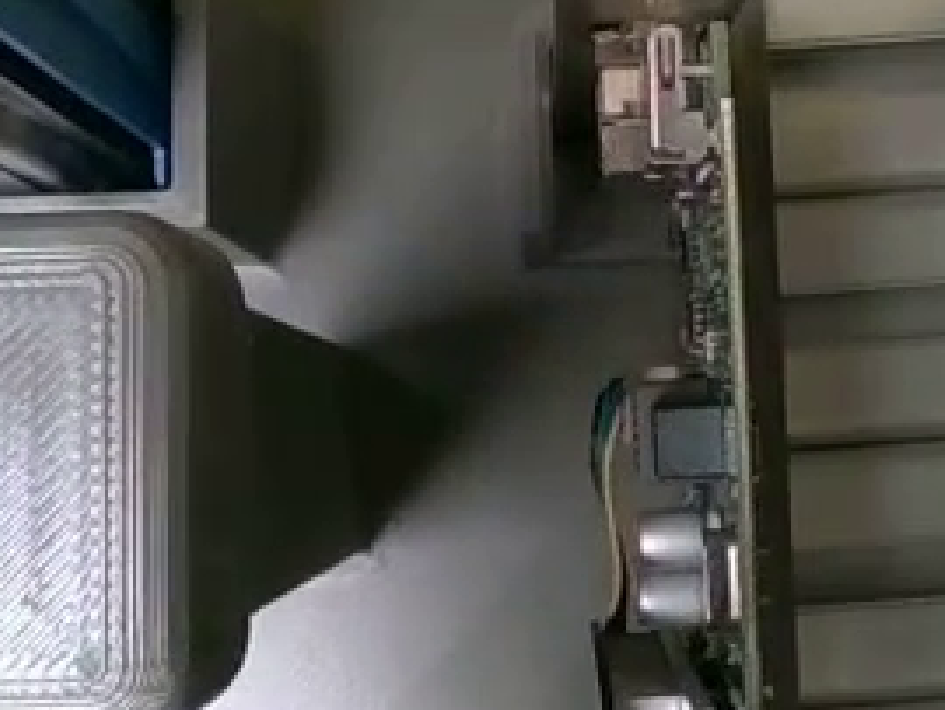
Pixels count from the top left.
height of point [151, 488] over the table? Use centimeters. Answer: It's 14.2 centimetres up.
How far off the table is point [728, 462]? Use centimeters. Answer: It's 7.9 centimetres up.
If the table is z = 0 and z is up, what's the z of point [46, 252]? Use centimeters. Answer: Its height is 14.3 centimetres.
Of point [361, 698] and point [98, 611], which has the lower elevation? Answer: Point [361, 698] is lower.
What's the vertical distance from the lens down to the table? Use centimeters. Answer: It's 21.4 centimetres up.
